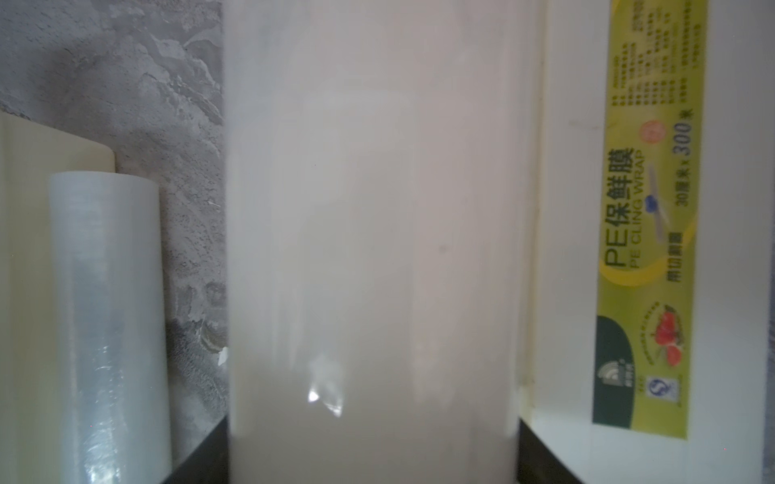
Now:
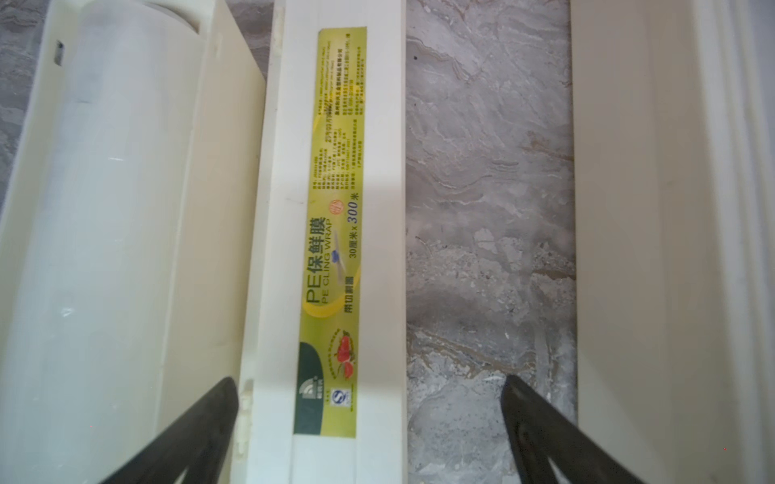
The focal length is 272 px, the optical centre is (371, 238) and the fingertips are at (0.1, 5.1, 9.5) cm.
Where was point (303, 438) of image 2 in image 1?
[605, 430]
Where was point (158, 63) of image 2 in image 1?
out of view
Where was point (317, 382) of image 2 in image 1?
[625, 367]
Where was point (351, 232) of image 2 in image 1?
[679, 168]
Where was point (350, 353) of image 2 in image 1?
[677, 334]
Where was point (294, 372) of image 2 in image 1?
[591, 351]
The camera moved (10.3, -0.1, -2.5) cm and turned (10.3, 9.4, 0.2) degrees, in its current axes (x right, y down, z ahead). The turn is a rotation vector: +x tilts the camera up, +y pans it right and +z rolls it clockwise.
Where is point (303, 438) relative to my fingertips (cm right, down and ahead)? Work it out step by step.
Match in image 1: (605, 430)
Lens distortion: small
With the camera's turn undone = (605, 430) rotated by (-10.3, -9.4, -0.2) degrees = (564, 482)
Parallax in x = 564 - 303 = 261 px
Pixels from centre = 564 - 371 = 193 px
Depth = (focal length * move right - pixels from centre * move ahead) / parallax = (272 * 10.3 - 193 * (-2.5)) / 261 = (2801.6 - (-482.5)) / 261 = 3284.1 / 261 = 12.6 cm
Right of the camera ≈ -3.2 cm
Down from the camera ≈ 8.7 cm
Offset = (right, down, depth) - fingertips = (-3.2, 8.7, 12.6) - (0.1, 5.1, 9.5) = (-3.3, 3.6, 3.1) cm
Between the fingers? no
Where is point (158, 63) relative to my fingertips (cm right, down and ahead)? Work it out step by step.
Match in image 1: out of view, so can't triangulate
Depth by eye ≈ 12.3 cm
Right of the camera ≈ -9.7 cm
Down from the camera ≈ -7.4 cm
Offset = (right, down, depth) - fingertips = (-9.7, -7.4, 12.3) - (0.1, 5.1, 9.5) = (-9.8, -12.5, 2.8) cm
Between the fingers? no
